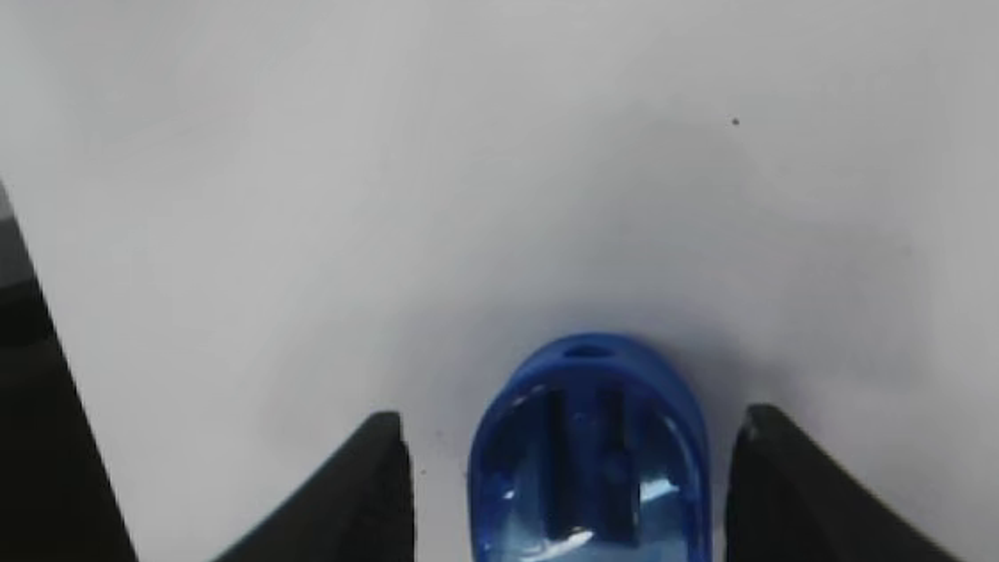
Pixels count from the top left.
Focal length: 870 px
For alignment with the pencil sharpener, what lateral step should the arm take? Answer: Right 0.4 cm
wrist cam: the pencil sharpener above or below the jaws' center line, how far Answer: Down 1.1 cm
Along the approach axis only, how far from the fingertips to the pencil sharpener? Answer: 0.5 cm
